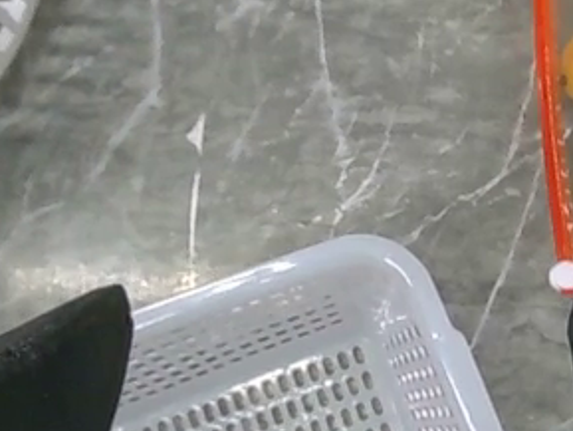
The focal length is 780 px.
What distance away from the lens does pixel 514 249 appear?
466mm

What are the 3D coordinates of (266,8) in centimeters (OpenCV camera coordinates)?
(-1.2, -13.6, 51.7)

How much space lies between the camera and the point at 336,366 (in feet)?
1.53

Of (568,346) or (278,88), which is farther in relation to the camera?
(278,88)

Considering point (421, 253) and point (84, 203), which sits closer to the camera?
point (421, 253)

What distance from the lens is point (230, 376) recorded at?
476 mm

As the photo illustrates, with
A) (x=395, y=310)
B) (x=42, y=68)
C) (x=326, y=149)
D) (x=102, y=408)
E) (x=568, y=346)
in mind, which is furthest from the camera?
(x=42, y=68)

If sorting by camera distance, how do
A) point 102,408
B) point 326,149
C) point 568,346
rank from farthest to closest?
point 326,149 > point 568,346 > point 102,408

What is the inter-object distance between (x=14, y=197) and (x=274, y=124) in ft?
0.56

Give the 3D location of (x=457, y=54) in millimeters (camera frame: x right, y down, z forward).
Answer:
(110, -103, 493)

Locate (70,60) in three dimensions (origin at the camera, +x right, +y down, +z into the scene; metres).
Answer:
(-0.140, -0.102, 0.529)

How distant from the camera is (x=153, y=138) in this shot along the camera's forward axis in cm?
51.1

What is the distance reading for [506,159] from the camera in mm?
476

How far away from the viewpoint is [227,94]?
0.51m

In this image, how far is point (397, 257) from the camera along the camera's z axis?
371 millimetres

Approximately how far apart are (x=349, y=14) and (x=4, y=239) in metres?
0.26

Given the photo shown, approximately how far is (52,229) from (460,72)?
277 millimetres

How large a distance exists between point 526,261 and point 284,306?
0.518 feet

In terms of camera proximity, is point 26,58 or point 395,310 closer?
point 395,310

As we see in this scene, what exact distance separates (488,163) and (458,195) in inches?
1.09

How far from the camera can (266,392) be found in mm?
472

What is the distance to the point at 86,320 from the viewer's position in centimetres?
13.4

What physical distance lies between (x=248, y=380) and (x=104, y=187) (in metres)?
0.15
